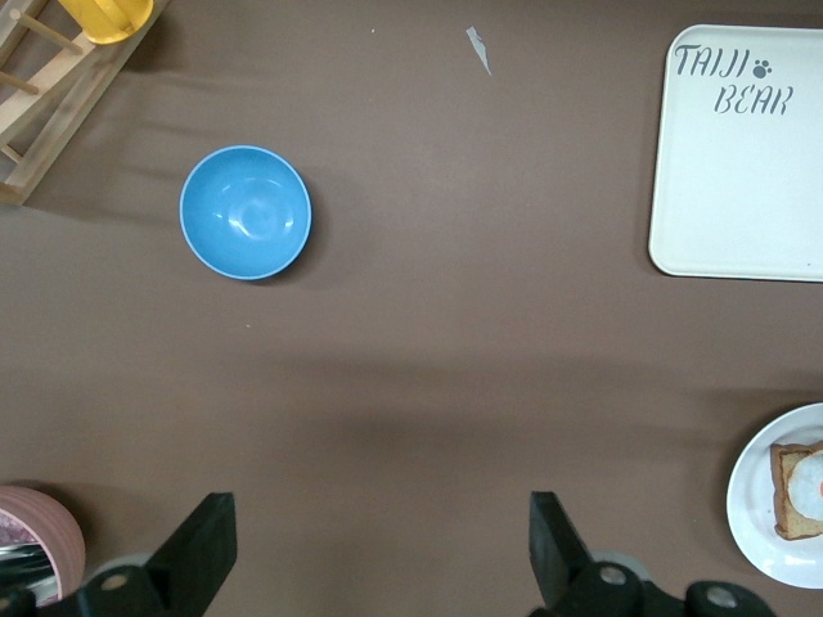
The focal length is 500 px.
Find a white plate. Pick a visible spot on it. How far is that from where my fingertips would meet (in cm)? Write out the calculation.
Where the fingertips would meet: at (384, 502), depth ≈ 16.4 cm
White plate: at (738, 180), depth ≈ 54.7 cm
Forward = object depth - fingertip depth = 54.7 - 16.4 = 38.3 cm
Right of the fingertips ≈ 36.8 cm
Down from the fingertips ≈ -21.1 cm
Straight-line distance = √(forward² + right² + down²) = √(38.3² + 36.8² + (-21.1)²) = 57.2 cm
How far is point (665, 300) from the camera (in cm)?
56.4
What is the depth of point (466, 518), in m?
0.594
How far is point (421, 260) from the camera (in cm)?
56.0
